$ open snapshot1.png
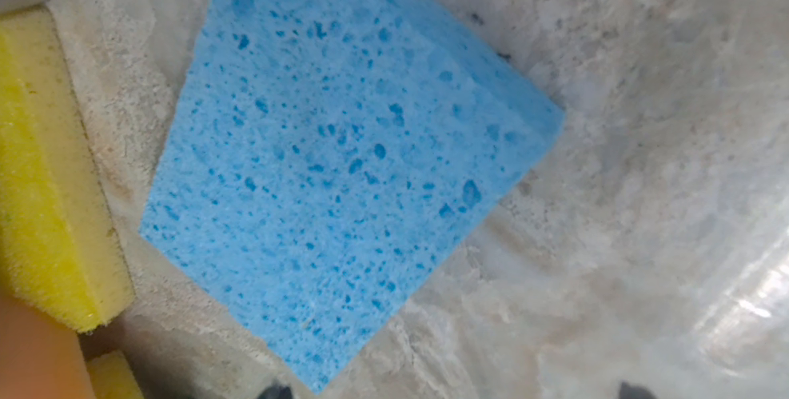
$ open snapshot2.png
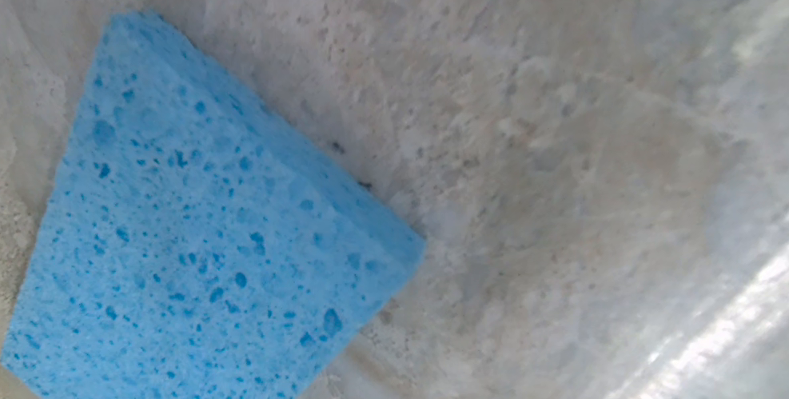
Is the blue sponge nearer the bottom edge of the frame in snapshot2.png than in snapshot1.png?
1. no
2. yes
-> 2. yes
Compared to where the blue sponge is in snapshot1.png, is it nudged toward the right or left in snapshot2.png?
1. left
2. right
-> 1. left
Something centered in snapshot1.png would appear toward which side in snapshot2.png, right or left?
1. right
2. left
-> 2. left
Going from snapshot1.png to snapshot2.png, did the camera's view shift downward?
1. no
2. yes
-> 1. no
